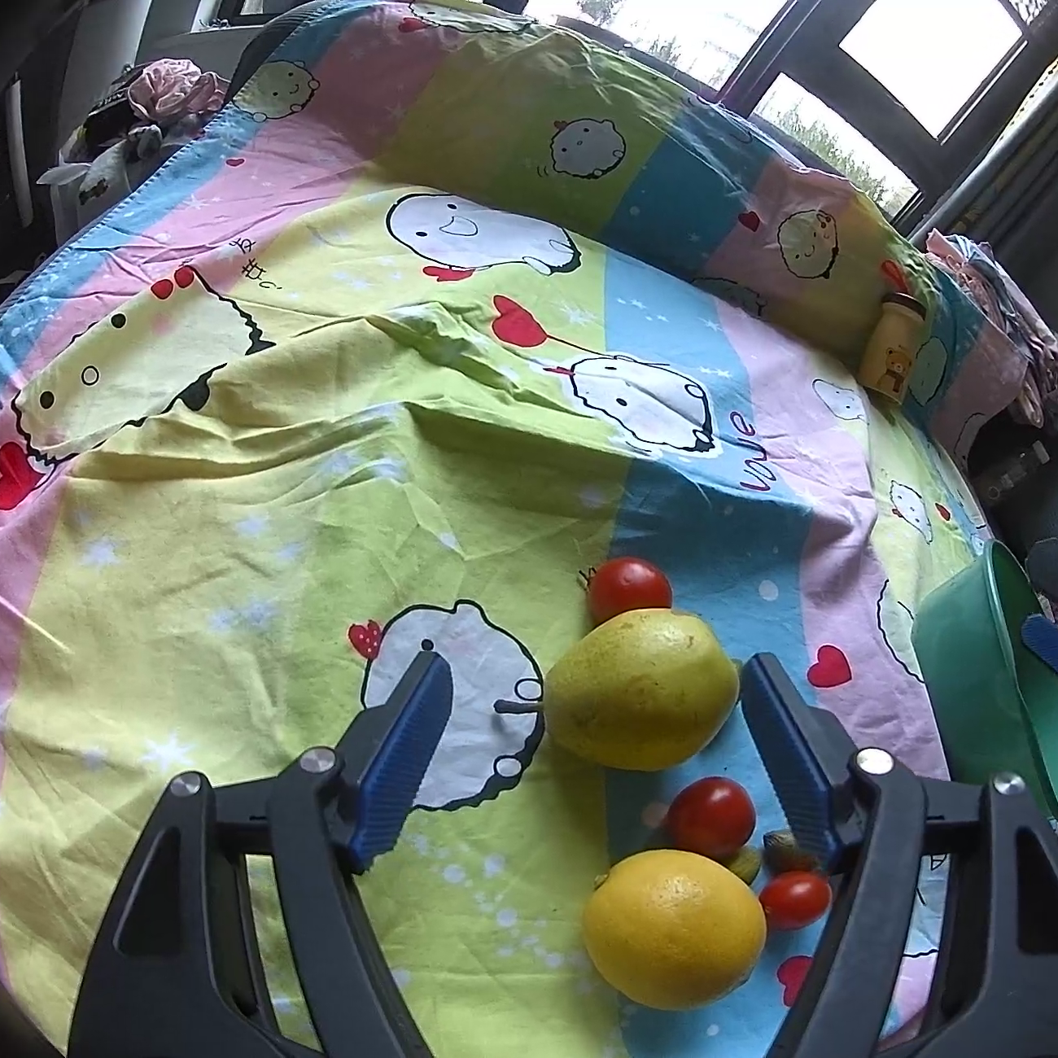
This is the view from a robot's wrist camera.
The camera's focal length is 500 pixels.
Which side of the frame should the arm head for if it wants to touch the green bowl at pixel x=1006, y=714: left or right?
Right
Relative to the red tomato at pixel x=712, y=817, is steering to the left a move away from or toward it?
Away from
